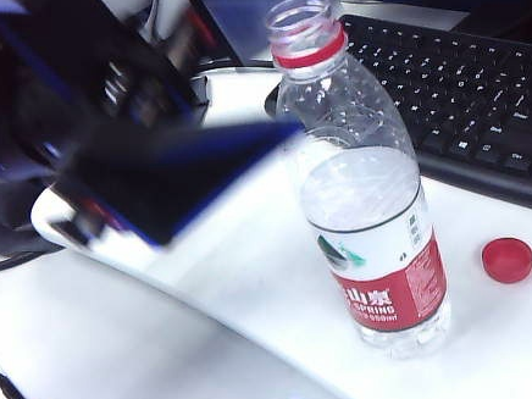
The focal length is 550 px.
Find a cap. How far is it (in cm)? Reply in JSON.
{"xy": [506, 259], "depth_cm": 37.3}
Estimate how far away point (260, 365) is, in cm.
41.0
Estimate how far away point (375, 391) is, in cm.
34.5
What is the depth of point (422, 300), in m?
0.311
